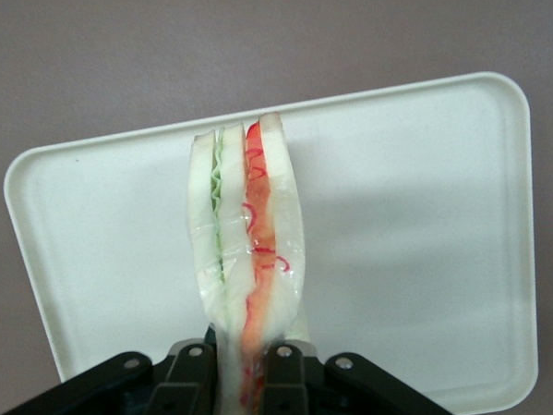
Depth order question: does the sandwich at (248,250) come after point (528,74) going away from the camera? no
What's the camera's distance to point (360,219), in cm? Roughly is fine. about 27 centimetres
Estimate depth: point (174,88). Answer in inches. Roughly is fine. about 10 inches
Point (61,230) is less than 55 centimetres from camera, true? yes
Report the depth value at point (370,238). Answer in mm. about 276 millimetres
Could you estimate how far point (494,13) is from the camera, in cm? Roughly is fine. about 25 centimetres
